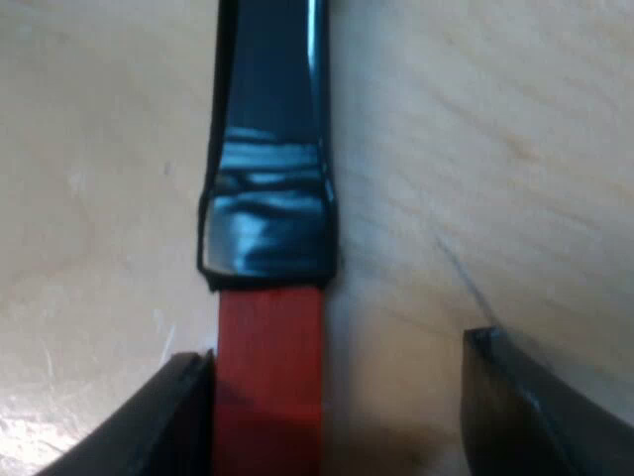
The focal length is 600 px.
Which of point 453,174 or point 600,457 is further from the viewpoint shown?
point 453,174

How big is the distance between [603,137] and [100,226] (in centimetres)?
11.6

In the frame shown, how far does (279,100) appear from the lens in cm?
10.9

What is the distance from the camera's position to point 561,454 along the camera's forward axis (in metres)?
0.075

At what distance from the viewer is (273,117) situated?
0.356 ft

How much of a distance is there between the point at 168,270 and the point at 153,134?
0.031 metres

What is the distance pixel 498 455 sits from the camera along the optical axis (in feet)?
0.326

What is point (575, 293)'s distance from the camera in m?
0.134

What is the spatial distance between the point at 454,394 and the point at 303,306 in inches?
1.65

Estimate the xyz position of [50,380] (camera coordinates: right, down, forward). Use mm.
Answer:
(-57, 27, 126)

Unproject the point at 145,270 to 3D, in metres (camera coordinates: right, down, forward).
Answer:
(-0.039, 0.005, 0.131)

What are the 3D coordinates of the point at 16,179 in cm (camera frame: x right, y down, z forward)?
(-6.8, -1.5, 13.3)

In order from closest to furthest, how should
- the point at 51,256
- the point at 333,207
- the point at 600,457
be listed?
the point at 600,457 → the point at 333,207 → the point at 51,256

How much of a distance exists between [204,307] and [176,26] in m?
0.066

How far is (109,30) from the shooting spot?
0.463 ft

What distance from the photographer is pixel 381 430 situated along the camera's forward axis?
0.127m

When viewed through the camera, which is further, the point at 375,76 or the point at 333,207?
the point at 375,76

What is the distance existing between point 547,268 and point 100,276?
97 millimetres

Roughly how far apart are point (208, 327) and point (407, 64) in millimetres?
76

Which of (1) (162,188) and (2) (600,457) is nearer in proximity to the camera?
(2) (600,457)

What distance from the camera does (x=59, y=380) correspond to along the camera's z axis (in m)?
0.126

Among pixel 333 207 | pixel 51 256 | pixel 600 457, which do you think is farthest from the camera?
pixel 51 256

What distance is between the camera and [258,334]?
11.0 cm
